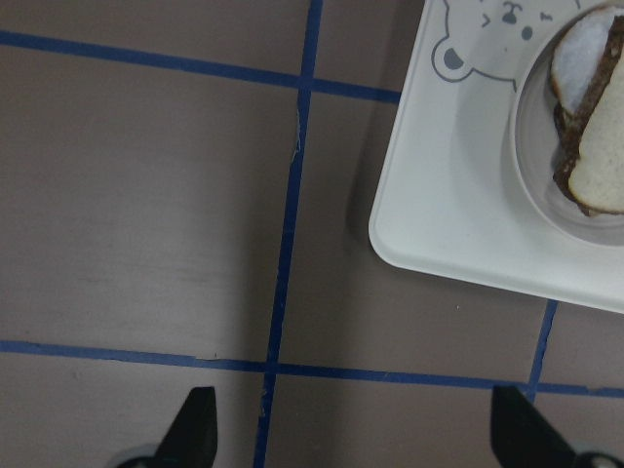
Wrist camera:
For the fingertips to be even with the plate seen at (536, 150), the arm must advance 23.1 cm.
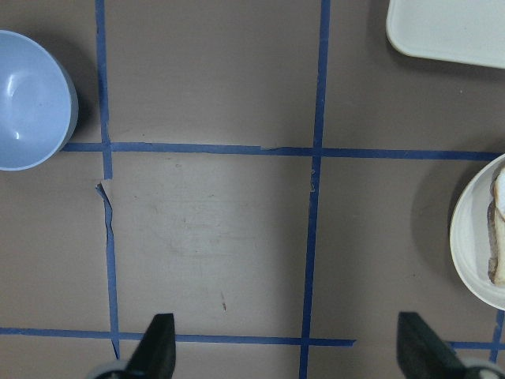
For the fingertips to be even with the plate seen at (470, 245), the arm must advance 27.4 cm.
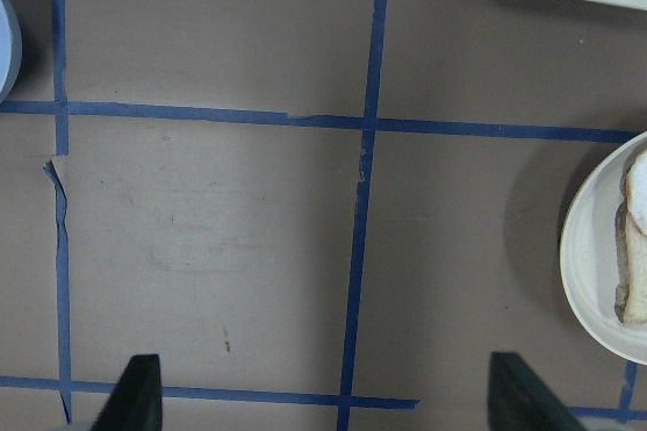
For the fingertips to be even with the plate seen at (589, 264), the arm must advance 27.6 cm.
